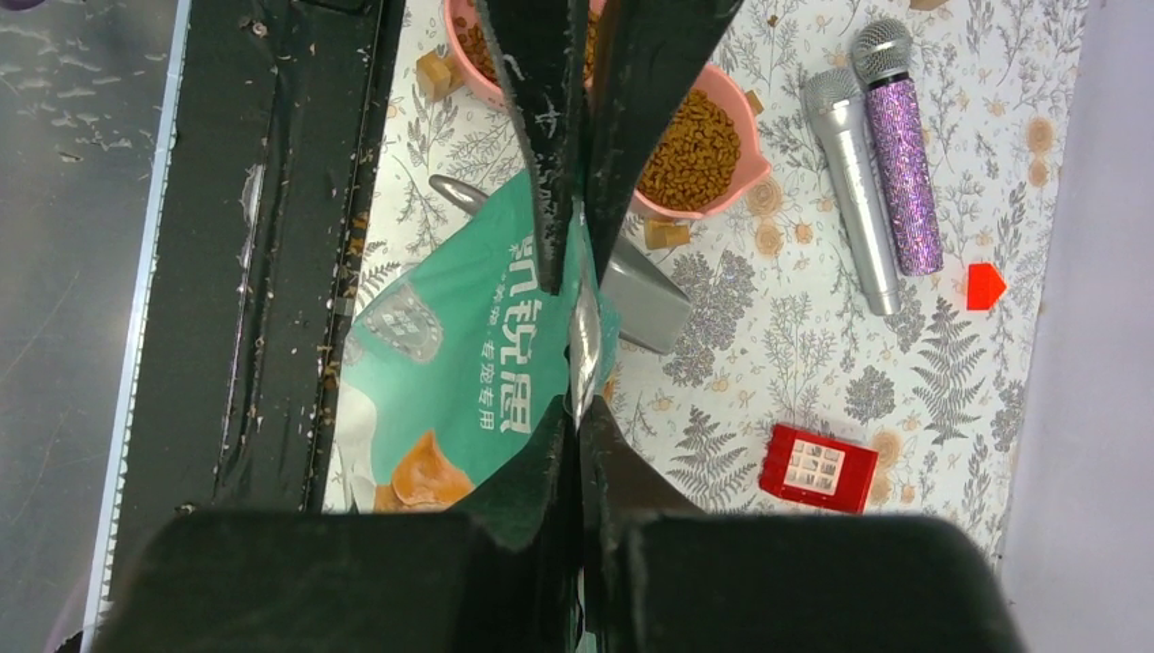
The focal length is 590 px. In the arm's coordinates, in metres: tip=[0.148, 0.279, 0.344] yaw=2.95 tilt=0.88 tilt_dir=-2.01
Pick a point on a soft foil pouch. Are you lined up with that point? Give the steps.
Soft foil pouch: pixel (455, 370)
Where the gripper would land if it went straight down: (467, 346)
Offset right in the image ≈ -0.026 m
Offset up in the image ≈ 0.004 m
Image right, in the arm's axes = (cos(yaw), sin(yaw)) = (cos(2.95), sin(2.95)) = (-0.982, 0.190)
Image up, in the arm's axes = (-sin(yaw), cos(yaw)) = (-0.190, -0.982)
Move = offset right · image right + offset up · image up = -0.026 · (-0.982, 0.190) + 0.004 · (-0.190, -0.982) = (0.025, -0.009) m
Target = tip + move = (0.148, 0.279) + (0.025, -0.009) = (0.173, 0.270) m
Distance to move = √(0.025² + (-0.009)²) = 0.027 m
Lined up (within 0.02 m)? 0.027 ≥ 0.02, so no
